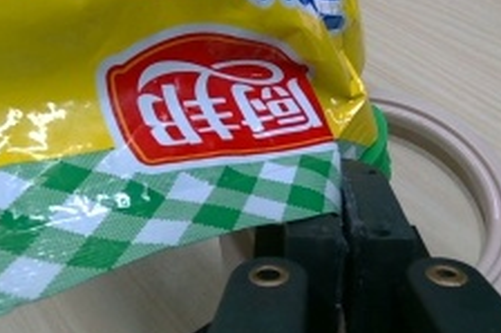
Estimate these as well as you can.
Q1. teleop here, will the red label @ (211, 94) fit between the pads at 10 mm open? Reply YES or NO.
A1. NO.

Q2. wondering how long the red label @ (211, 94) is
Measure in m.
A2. Around 0.038 m.

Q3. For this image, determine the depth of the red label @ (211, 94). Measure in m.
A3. Around 0.091 m.

